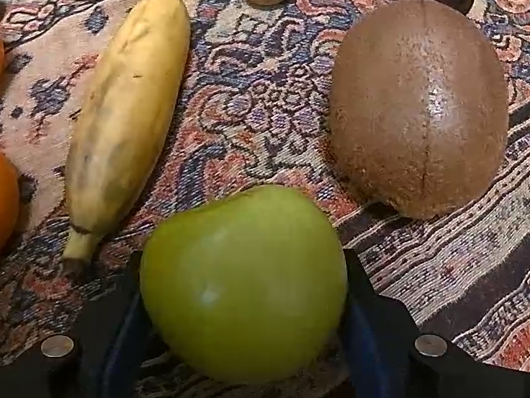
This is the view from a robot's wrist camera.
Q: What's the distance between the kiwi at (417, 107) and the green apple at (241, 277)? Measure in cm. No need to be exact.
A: Approx. 6 centimeters
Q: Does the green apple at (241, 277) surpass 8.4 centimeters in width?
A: No
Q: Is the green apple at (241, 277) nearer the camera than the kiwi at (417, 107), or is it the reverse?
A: The green apple
